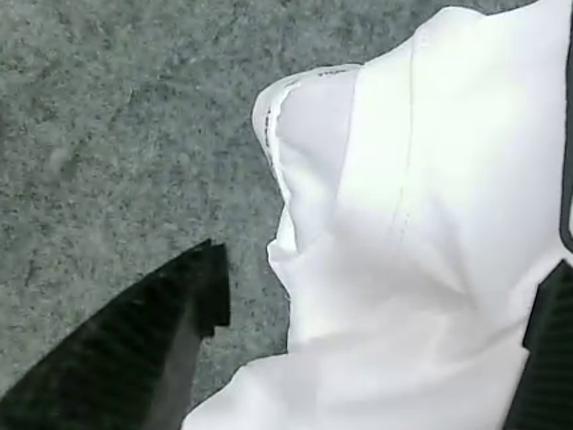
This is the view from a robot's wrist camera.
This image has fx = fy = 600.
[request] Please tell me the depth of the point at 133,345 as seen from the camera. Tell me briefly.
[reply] 9.9 centimetres from the camera.
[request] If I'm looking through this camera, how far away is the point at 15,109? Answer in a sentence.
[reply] The depth is 21.8 centimetres.
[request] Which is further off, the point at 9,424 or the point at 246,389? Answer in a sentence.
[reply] The point at 246,389 is further.
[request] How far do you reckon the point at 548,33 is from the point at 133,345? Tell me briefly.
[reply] About 11.8 centimetres, straight-line.
